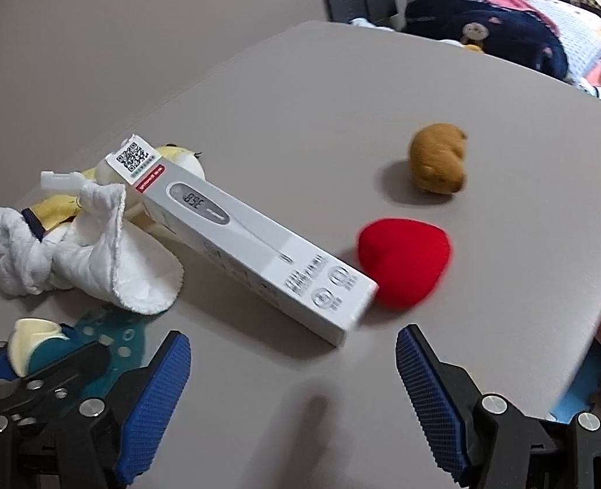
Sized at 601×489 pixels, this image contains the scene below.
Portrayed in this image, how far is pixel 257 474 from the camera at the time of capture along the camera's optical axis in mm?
130

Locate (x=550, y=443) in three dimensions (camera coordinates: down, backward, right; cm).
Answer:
(5.0, -6.3, 6.4)

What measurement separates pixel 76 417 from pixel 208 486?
9.3 centimetres

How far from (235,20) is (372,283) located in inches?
17.56

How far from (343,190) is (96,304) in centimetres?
18.1

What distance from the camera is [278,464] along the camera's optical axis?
131 millimetres

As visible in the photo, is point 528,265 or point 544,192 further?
point 544,192

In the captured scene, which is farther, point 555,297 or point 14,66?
point 14,66

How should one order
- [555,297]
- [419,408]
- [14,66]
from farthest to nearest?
[14,66], [555,297], [419,408]

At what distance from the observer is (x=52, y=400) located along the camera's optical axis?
11.4cm

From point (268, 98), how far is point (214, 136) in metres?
0.070

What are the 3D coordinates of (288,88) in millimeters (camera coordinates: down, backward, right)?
(-158, -338, -12)

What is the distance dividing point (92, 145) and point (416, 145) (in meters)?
0.374

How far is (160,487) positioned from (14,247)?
19.0 centimetres

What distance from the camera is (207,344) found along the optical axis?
0.176 metres

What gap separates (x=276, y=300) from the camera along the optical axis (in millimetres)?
164

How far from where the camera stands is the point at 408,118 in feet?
0.861

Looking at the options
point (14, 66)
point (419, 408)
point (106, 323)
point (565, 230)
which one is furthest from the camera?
point (14, 66)

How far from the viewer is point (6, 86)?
0.896 ft

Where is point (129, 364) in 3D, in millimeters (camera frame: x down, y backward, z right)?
(67, -174, -95)

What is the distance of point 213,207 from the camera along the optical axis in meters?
0.173

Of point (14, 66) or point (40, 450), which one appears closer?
point (40, 450)

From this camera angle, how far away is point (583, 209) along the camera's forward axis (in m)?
0.173
